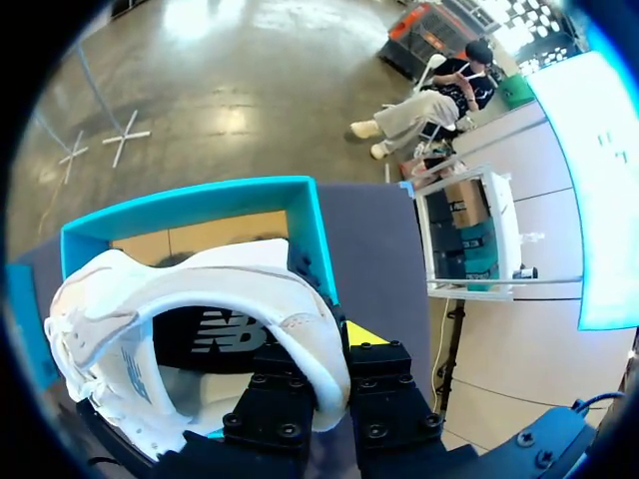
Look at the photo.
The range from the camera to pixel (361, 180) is 1.39 metres.
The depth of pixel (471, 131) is 1.57 metres.
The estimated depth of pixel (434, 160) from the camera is 1.29 metres.
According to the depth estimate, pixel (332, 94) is 1.39 metres from the camera.
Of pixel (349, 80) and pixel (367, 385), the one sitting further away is pixel (349, 80).
